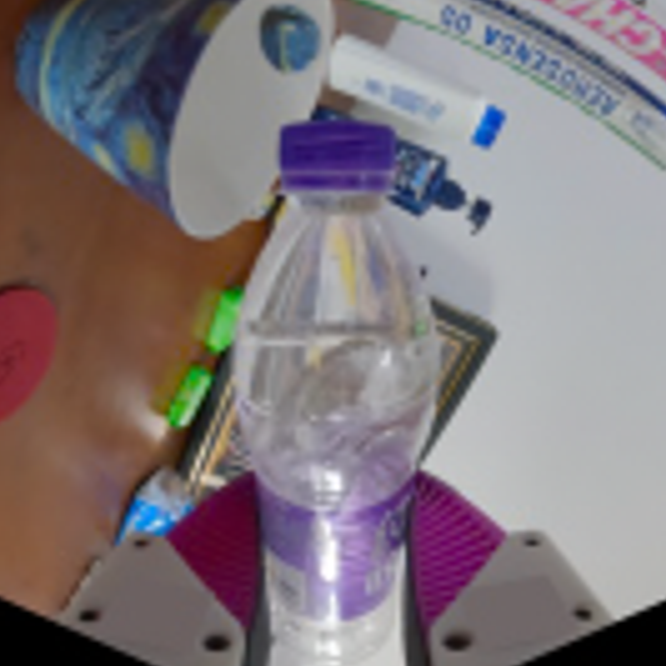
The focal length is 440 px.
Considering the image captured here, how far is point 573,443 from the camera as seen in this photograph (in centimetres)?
68.4

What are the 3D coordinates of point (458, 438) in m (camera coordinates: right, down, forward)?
(0.213, 0.182, 0.716)

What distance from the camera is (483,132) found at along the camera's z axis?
0.42 metres

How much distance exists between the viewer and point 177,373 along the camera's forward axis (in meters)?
0.49

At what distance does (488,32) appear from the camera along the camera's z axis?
1.054 feet

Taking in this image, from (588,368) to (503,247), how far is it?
0.846 feet

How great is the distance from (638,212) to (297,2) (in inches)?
27.40

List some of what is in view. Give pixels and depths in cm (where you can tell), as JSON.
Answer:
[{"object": "pale blue cup", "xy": [152, 72], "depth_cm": 8.5}, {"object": "small red disc", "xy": [2, 358], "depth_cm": 18.9}, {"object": "clear water bottle", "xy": [343, 398]}]

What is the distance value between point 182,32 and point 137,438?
0.47 m

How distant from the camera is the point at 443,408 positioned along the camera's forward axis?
0.63m

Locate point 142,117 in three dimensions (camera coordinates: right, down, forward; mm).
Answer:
(-47, -52, 90)

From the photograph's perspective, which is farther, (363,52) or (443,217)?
(443,217)

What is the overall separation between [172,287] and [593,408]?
68.9cm

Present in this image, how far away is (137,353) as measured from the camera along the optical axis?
0.37 metres

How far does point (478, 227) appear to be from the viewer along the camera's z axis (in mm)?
489

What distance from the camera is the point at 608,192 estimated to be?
57.7 centimetres

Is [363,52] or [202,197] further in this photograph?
[363,52]

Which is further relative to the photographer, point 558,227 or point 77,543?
point 558,227
